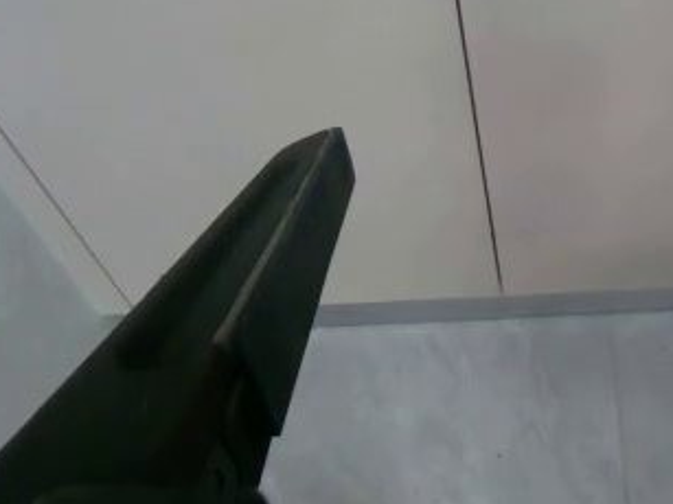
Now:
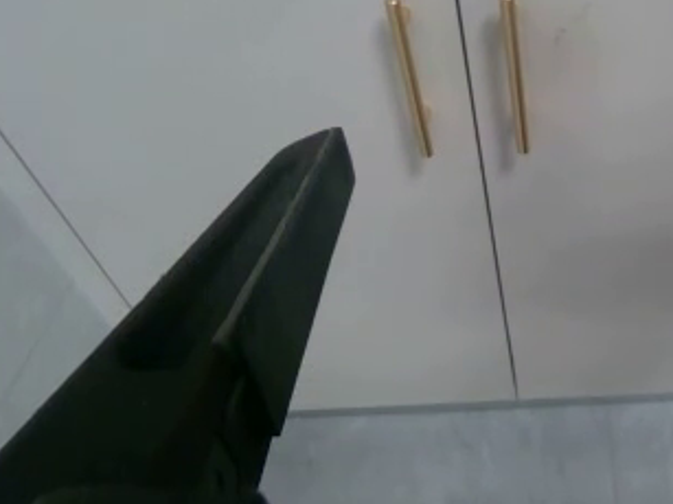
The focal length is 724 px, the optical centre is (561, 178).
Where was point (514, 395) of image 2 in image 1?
[498, 290]
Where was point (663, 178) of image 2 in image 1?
out of view
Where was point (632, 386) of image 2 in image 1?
[638, 281]
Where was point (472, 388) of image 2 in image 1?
[447, 279]
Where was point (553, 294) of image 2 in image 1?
[542, 141]
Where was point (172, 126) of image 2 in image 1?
out of view
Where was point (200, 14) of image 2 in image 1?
out of view
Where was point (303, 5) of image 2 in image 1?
out of view
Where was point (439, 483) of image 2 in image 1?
[410, 397]
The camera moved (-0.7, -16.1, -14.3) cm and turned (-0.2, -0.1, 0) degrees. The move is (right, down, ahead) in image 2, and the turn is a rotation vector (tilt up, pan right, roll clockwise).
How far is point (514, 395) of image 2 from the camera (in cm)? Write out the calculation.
Match in image 1: (498, 290)
Lens distortion: small
With the camera's turn undone = (498, 290) rotated by (0.2, 0.1, 0) degrees = (499, 287)
Disparity in y = 287 − 395 = -108 px
Pixels from centre = 287 − 178 = 109 px
Depth = (focal length × move down − pixels from centre × move ahead) ÷ disparity = (724 × (-16.1) − 109 × (-14.3)) ÷ (-108) = (-11656.4 − (-1558.7)) ÷ (-108) = -10097.7 ÷ (-108) = 93.5 cm
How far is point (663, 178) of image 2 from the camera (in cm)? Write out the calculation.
Match in image 1: out of view, so can't triangulate
Estimated depth ≈ 67.1 cm
